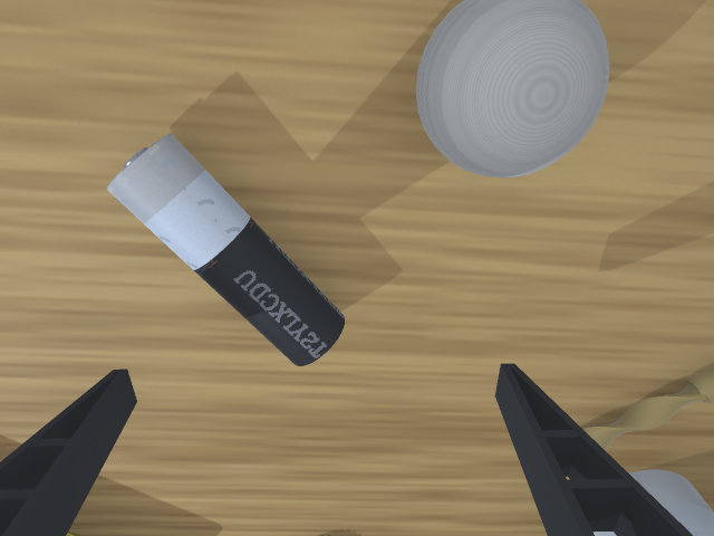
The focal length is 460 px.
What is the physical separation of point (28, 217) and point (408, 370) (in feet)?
0.415

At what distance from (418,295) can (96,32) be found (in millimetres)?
112

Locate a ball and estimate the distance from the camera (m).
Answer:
[512,83], 0.083 m

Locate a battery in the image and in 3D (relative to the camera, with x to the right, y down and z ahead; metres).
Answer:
(228, 249), at (-0.033, -0.005, 0.116)

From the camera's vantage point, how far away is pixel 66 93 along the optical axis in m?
0.117

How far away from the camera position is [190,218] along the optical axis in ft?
0.366

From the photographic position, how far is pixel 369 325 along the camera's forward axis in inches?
5.97

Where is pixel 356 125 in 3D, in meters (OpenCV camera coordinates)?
(0.000, -0.038, 0.123)

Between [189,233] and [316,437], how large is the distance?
0.097m

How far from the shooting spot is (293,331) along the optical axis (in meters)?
0.127

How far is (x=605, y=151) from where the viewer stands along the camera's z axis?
5.07 inches

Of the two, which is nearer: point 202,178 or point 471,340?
point 202,178

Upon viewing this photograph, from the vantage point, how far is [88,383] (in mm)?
158

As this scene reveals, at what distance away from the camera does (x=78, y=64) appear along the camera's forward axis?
11.4 cm

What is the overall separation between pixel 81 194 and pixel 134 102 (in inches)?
1.24

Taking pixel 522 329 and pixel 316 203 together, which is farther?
pixel 522 329

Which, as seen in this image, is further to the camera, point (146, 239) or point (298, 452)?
point (298, 452)

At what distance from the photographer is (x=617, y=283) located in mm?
148

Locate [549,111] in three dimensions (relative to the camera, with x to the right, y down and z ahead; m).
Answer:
(0.036, -0.029, 0.085)
